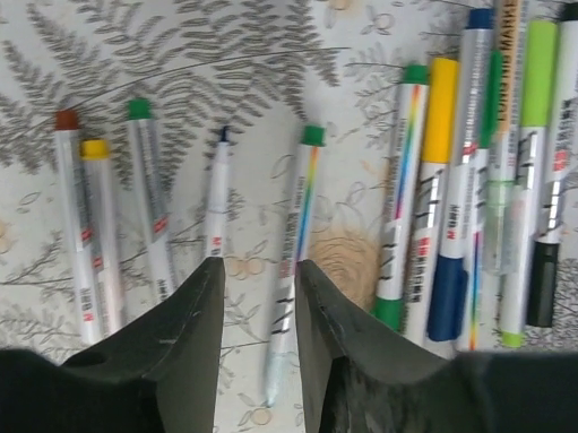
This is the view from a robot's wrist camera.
If you want to line up with the green cap located at column 542, row 29, is it a left or a right move?
right
How much further along its pointing direction must the tool tip go to reach the level of the yellow cap located at column 436, row 149? Report lengths in cm. Digits only.
6.7
Looking at this frame, should the TCP go left to align with the yellow cap located at column 436, row 149?
no
How far must you still advance to be level with the pen located at column 572, row 27? Report lengths in cm. Digits only.
10.0
how far in front of the tool tip is the green cap located at column 542, row 29, along the approach
Report lengths in cm. Digits only.
9.8
